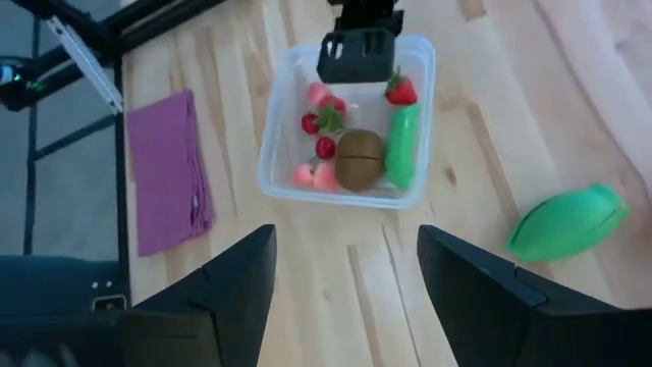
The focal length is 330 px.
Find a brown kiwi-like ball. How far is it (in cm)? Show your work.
Position in the image: (361, 147)
Edges: (360, 129), (360, 191)
Span in pixels = 191 - 129 = 62 px
Physical span ~ 6.5 cm
Depth = focal length * physical span / span in pixels = 330 * 6.5 / 62 = 34.6 cm
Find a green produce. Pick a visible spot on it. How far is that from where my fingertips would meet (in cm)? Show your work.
Where the fingertips would meet: at (356, 237), depth ~ 10.9 cm
Green produce: at (403, 127), depth ~ 34.1 cm
Ahead = object depth - fingertip depth = 34.1 - 10.9 = 23.2 cm
Right of the fingertips ~ 7.1 cm
Down from the fingertips ~ -7.4 cm
Distance = sqrt(ahead**2 + right**2 + down**2) = sqrt(23.2**2 + 7.1**2 + (-7.4)**2) = 25.4 cm
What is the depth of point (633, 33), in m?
0.313
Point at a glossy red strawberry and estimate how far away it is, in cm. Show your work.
Position in the image: (399, 92)
Edges: (389, 102), (411, 81)
Span in pixels = sqrt((411 - 389)**2 + (102 - 81)**2) = 30 px
Physical span ~ 3.2 cm
Depth = focal length * physical span / span in pixels = 330 * 3.2 / 30 = 35.2 cm
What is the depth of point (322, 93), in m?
0.406
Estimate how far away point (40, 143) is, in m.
1.937
